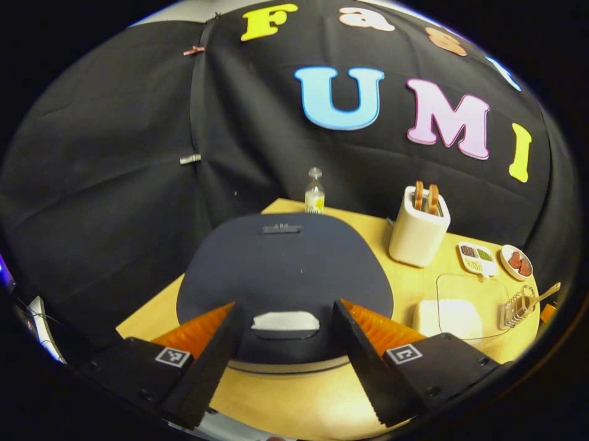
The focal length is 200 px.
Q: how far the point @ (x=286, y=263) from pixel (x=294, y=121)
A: 68.0 cm
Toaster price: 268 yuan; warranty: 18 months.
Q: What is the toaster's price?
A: The toaster costs 268 yuan.
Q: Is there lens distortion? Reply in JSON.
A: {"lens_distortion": true, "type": "fisheye"}
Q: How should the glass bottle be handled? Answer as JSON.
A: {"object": "bottle", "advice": "Grip it gently around the body and keep it upright."}
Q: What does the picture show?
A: A gripper faces a wooden table holding a dark rounded object, a white toaster with bread, a bottle and small dishes, with colourful letters on a black cloth behind.
